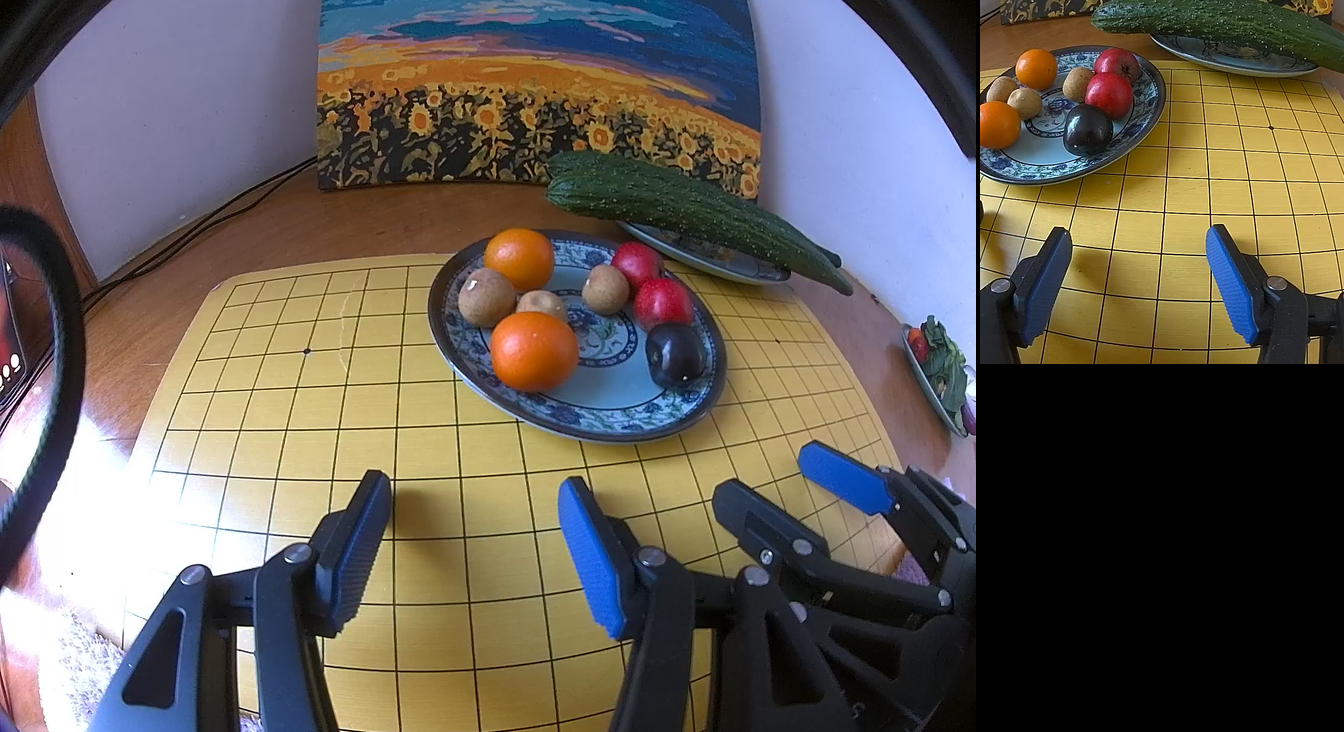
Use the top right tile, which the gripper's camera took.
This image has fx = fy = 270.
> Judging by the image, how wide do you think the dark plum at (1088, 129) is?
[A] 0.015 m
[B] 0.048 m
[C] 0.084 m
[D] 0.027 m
[D] 0.027 m
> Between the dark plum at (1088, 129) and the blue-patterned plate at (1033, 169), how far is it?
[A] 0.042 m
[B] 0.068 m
[A] 0.042 m
